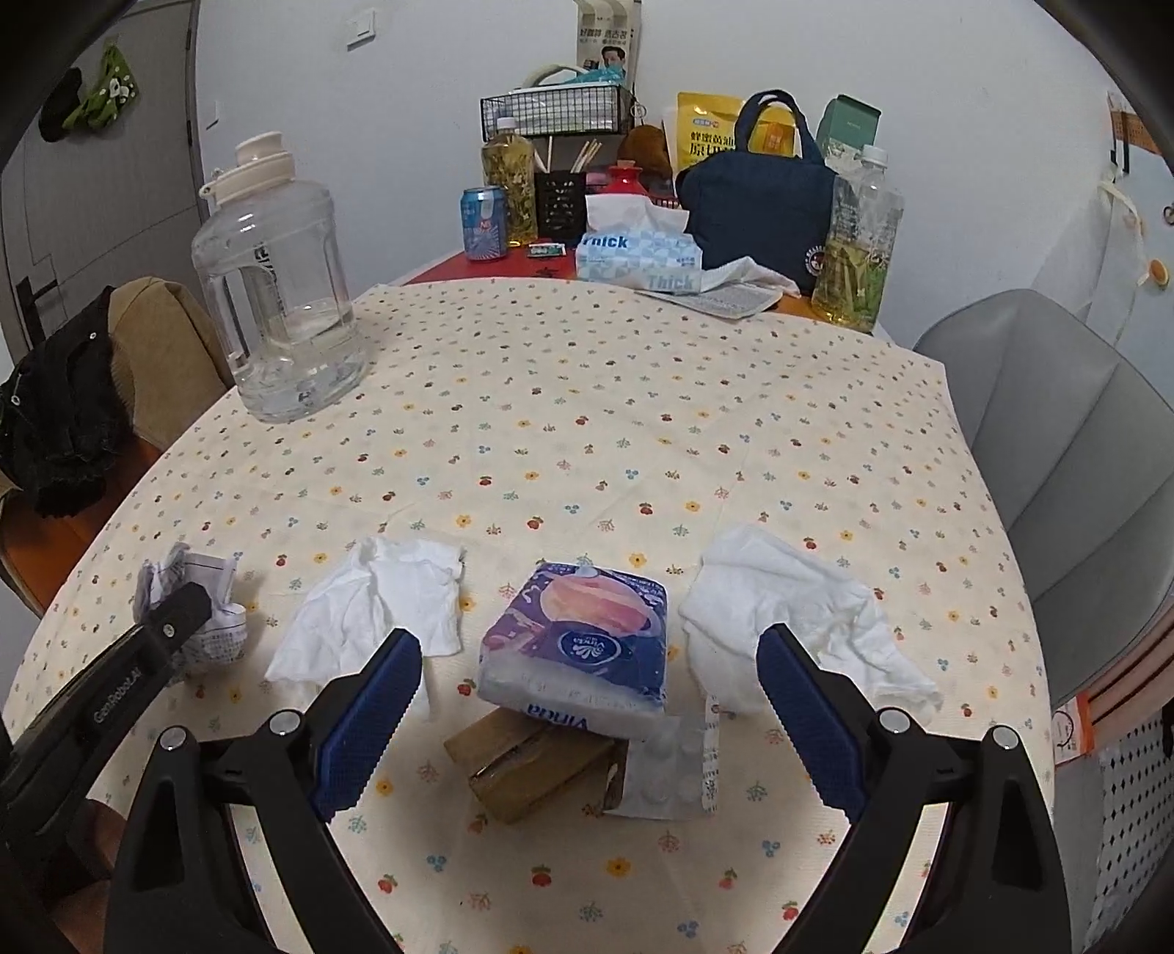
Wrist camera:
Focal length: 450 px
If you counted objects on each side of the photo's vertical midline, which side's count, left or right, would include the white tissue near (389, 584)?
Left
If a person has spotted the tissue pack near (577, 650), is looking leftward in the picture the right advice for finding the white tissue?
Yes
